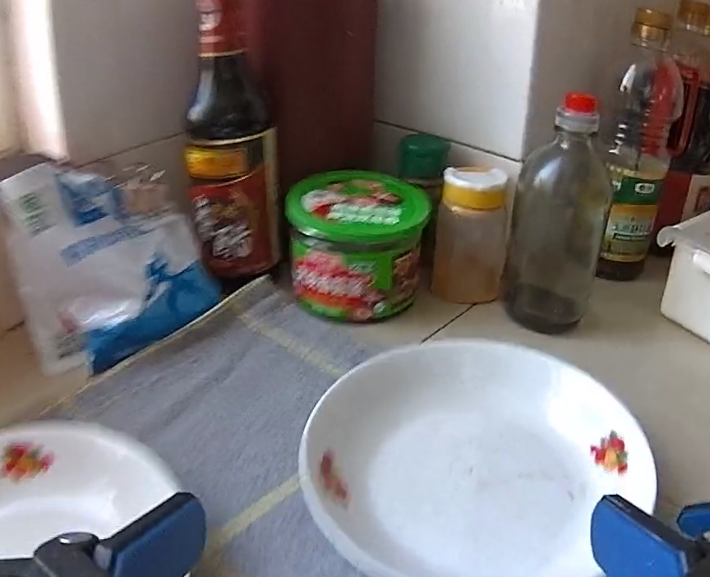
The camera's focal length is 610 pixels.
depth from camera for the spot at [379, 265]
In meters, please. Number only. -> 0.424
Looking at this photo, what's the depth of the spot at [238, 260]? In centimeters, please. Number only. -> 45.6
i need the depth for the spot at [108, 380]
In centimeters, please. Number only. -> 38.6
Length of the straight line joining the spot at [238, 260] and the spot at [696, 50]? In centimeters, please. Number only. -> 44.3
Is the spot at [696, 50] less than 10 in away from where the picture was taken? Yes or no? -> no
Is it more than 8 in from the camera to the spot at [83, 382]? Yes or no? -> yes
